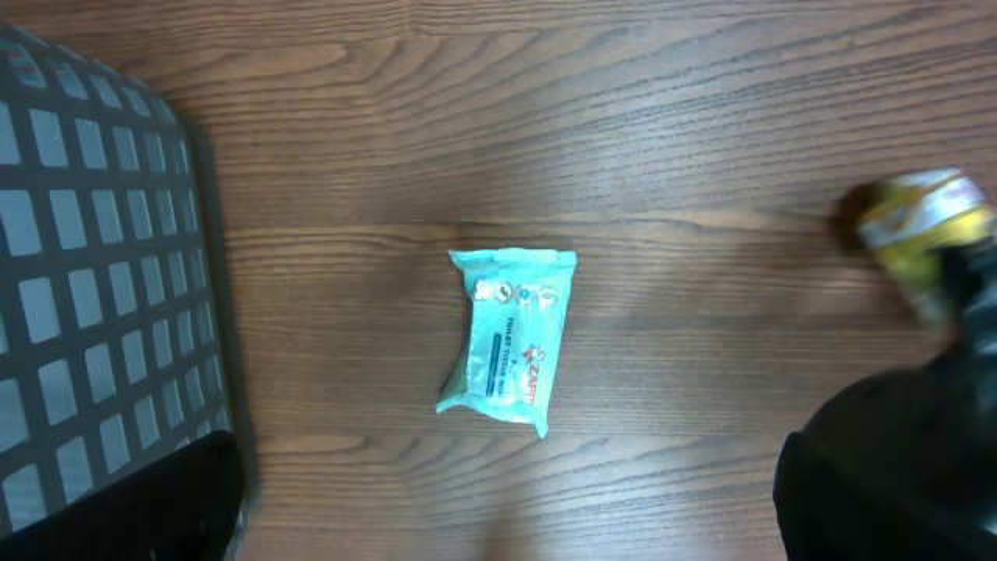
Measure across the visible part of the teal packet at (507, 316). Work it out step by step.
True span ≈ 11.8 cm
Edges: (498, 419), (514, 248)
Apparent span = √((514 − 498)² + (419 − 248)²) = 172 px
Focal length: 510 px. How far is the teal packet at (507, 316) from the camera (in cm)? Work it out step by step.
Distance from the camera = focal length × true span / apparent span = 510 × 11.8 / 172 = 35.0 cm
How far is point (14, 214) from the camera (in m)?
0.200
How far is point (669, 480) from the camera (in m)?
0.374
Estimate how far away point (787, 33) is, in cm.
31.4
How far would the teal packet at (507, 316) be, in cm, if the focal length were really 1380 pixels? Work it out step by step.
Distance from the camera = focal length × true span / apparent span = 1380 × 11.8 / 172 = 94.7 cm
